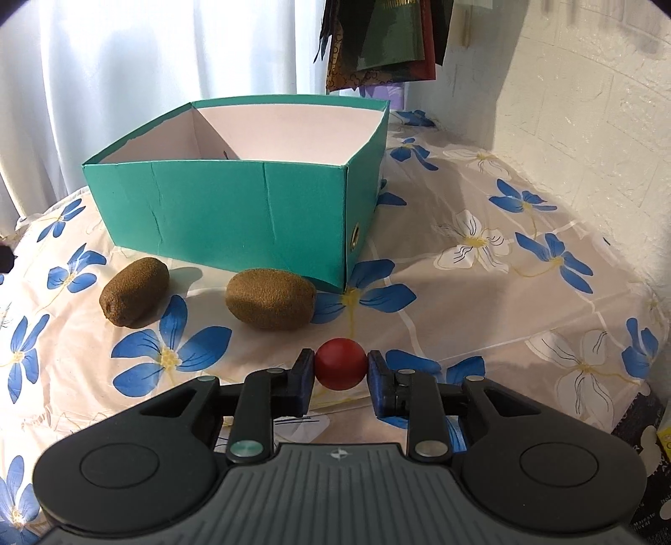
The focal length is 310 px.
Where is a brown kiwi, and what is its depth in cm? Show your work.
Pixel: (273, 299)
Endpoints: (226, 293), (314, 305)
Span in pixels = sqrt((314 - 226)**2 + (305 - 293)**2) = 89 px
Actual span ~ 6.5 cm
Distance from the camera = focal length * actual span / span in pixels = 310 * 6.5 / 89 = 22.6 cm
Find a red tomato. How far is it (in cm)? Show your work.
Pixel: (341, 362)
Endpoints: (340, 338), (340, 390)
Span in pixels = 390 - 338 = 52 px
Actual span ~ 2.3 cm
Distance from the camera = focal length * actual span / span in pixels = 310 * 2.3 / 52 = 13.7 cm
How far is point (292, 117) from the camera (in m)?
0.355
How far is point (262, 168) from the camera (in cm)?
18.7
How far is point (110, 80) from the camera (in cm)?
35.7
